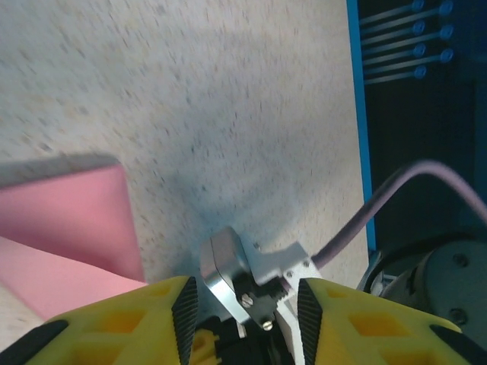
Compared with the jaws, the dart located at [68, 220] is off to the left.
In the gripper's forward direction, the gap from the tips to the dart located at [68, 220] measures 6.0 cm.
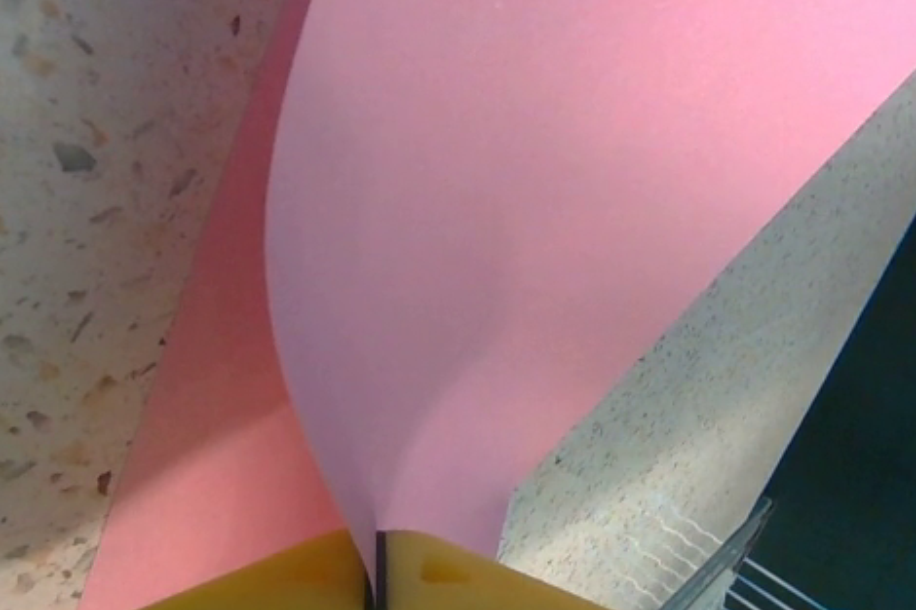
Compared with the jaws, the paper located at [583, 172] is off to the right.
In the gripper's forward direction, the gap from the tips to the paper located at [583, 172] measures 5.3 cm.
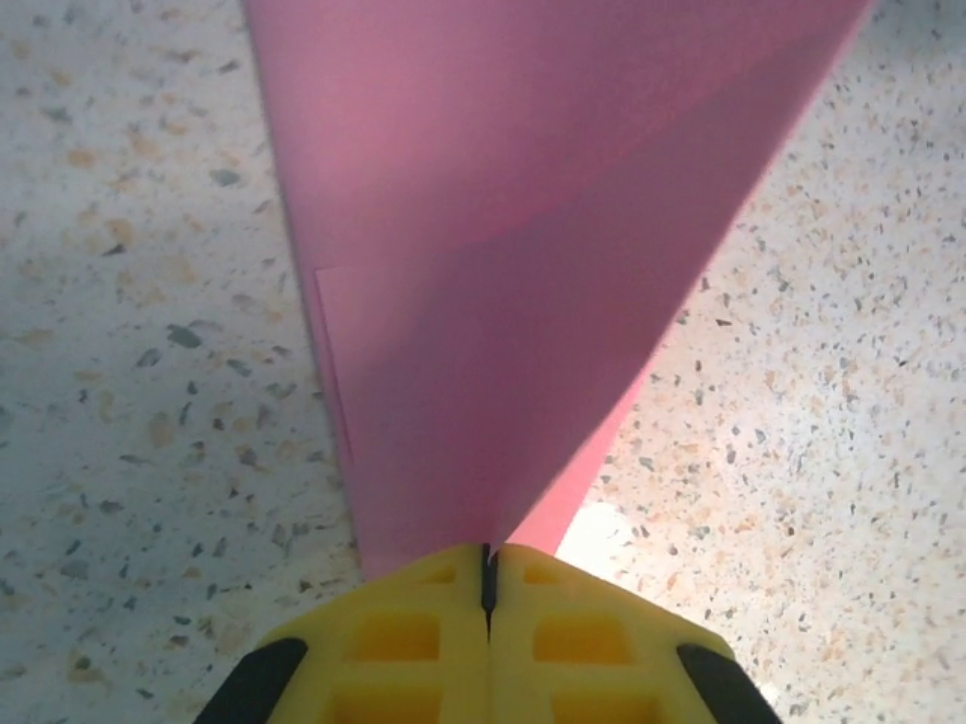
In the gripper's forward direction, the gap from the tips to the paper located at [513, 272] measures 4.4 cm.
